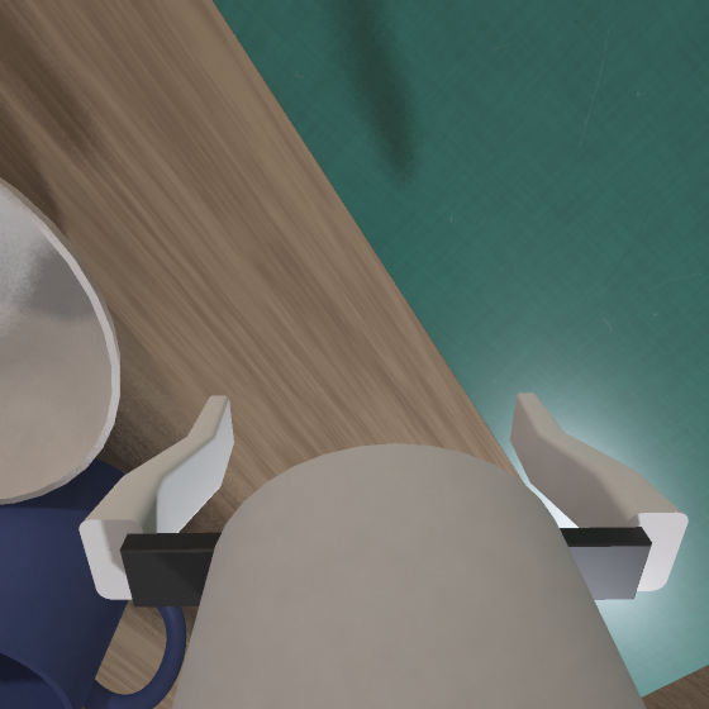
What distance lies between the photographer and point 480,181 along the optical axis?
21.0 cm

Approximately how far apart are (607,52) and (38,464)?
10.83 inches

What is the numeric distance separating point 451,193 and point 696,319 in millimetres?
120

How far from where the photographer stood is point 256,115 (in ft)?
0.655

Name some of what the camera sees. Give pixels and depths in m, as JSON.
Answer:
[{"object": "mug", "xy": [65, 607], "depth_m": 0.220}]

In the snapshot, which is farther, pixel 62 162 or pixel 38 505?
pixel 38 505

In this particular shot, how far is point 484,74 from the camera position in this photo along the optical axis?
192mm

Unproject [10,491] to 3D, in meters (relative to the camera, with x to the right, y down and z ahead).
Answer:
(-0.148, 0.059, 0.238)

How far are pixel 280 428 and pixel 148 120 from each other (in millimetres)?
142

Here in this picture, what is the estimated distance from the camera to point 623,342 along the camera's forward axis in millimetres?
241

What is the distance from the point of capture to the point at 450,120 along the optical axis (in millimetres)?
200

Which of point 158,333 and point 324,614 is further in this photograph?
point 158,333

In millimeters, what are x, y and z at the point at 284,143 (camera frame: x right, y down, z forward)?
(-26, -78, 204)

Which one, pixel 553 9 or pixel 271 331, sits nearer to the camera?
pixel 553 9

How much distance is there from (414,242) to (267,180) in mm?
62

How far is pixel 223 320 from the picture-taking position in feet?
0.786

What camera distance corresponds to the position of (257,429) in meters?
0.267

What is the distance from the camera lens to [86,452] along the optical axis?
0.226m
